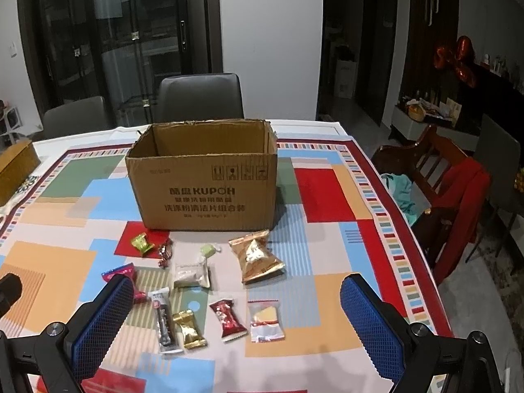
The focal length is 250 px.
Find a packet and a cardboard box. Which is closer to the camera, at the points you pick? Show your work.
Packet: pixel (168, 345), depth ≈ 27.8 cm
Cardboard box: pixel (197, 175), depth ≈ 36.9 cm
Comparison: 27.8 < 36.9
Answer: packet
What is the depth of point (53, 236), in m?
0.44
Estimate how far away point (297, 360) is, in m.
0.27
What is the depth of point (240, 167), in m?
0.36
